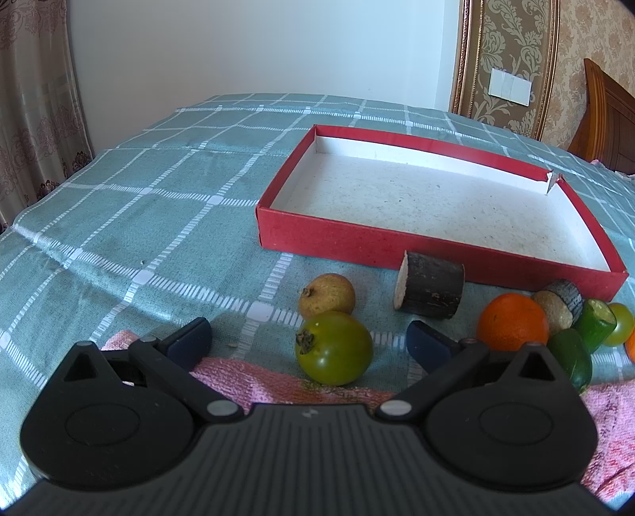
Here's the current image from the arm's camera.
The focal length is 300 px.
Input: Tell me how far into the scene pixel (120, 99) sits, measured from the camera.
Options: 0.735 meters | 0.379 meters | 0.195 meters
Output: 0.735 meters
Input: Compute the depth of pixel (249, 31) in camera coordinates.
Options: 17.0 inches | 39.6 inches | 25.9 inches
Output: 25.9 inches
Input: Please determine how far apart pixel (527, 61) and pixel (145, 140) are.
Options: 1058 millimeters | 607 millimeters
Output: 1058 millimeters
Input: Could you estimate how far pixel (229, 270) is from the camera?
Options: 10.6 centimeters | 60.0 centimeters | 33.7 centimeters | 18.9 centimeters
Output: 18.9 centimeters
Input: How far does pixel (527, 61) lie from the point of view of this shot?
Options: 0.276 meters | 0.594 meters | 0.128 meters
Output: 0.594 meters
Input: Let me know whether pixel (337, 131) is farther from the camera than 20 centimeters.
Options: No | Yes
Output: Yes
